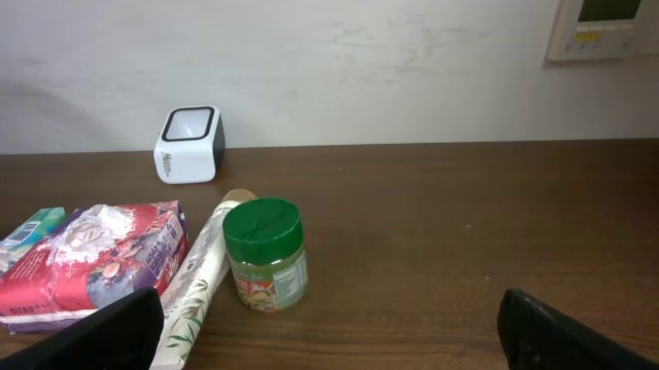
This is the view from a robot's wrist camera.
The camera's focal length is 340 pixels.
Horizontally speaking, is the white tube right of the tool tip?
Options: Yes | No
No
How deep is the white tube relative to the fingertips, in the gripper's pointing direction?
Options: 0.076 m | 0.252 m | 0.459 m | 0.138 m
0.138 m
